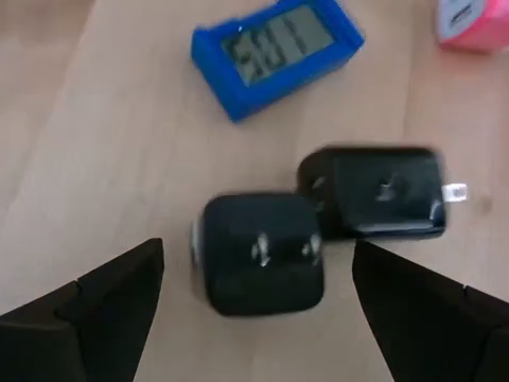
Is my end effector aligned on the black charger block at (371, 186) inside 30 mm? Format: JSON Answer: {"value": false}
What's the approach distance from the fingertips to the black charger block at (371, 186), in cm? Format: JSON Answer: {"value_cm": 0.6}
